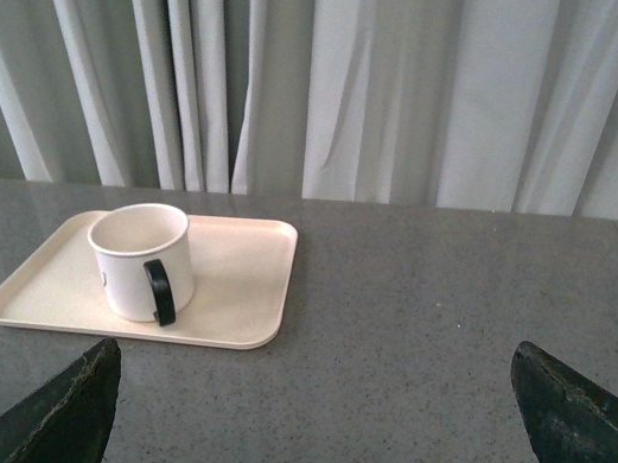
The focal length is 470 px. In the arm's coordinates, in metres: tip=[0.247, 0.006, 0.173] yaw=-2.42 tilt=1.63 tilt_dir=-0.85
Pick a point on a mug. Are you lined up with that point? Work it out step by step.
Mug: at (131, 280)
Where the gripper would land if it went straight down: below the picture
Gap right in the picture ≈ -0.148 m
Gap up in the picture ≈ 0.292 m
Picture right, in the arm's axes = (cos(yaw), sin(yaw)) = (cos(-2.42), sin(-2.42)) = (-0.751, -0.661)
Picture up, in the arm's axes = (-sin(yaw), cos(yaw)) = (0.661, -0.751)
Move = gap right × picture right + gap up × picture up = -0.148 × (-0.751, -0.661) + 0.292 × (0.661, -0.751) = (0.304, -0.121) m
Goal = tip + move = (0.247, 0.006) + (0.304, -0.121) = (0.551, -0.115) m
Distance to move = √(0.304² + (-0.121)²) = 0.327 m
Lined up (within 0.02 m)? 0.327 ≥ 0.02, so no
